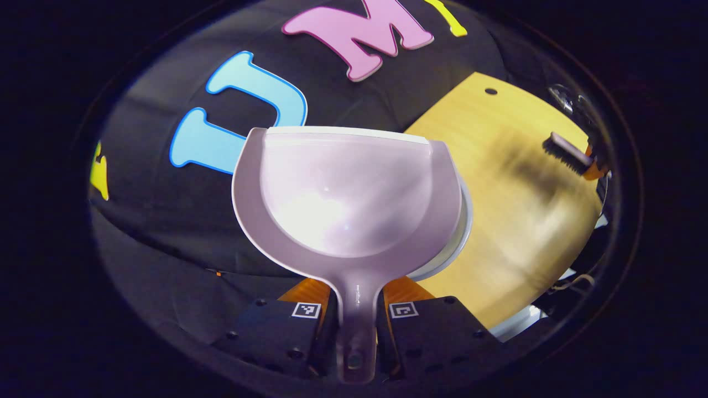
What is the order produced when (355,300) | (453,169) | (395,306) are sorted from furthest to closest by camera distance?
(453,169), (355,300), (395,306)

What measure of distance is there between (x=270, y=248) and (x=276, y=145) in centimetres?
11.1

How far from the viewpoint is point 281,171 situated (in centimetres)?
15.4

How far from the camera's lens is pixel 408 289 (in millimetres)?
97

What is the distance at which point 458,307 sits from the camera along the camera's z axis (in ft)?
0.207

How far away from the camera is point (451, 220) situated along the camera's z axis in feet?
0.435

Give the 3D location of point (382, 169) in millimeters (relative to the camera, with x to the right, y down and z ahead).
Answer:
(28, -36, 165)

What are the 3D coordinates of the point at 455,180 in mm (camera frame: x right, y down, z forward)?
(95, -24, 144)

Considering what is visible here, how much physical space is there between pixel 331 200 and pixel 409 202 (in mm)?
73

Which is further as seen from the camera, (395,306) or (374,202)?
(374,202)

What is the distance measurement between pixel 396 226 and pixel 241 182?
0.470 feet

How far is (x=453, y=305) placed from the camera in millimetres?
66

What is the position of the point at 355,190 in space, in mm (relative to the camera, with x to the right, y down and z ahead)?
(2, -13, 161)

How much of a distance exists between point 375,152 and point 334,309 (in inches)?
6.04

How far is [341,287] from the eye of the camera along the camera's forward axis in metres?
0.106

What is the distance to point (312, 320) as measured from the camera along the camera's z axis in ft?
0.208

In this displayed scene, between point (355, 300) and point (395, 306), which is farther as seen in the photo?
point (355, 300)

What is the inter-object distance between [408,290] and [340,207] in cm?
9.7

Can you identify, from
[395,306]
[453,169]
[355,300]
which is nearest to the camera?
[395,306]

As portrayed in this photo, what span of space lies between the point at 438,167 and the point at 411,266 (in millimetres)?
115

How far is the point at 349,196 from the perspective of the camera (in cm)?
16.0

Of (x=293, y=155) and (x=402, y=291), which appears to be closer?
(x=402, y=291)

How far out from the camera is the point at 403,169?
168 mm
